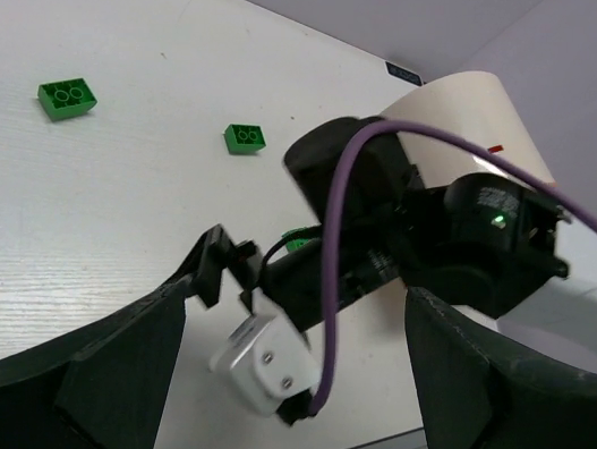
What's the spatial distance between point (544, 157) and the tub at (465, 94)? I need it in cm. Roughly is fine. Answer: I get 39 cm.
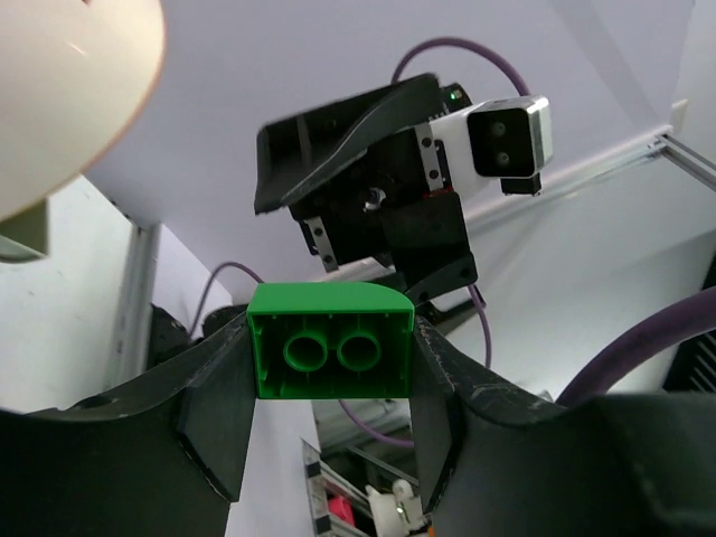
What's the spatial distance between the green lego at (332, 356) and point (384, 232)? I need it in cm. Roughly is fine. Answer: I get 15 cm.
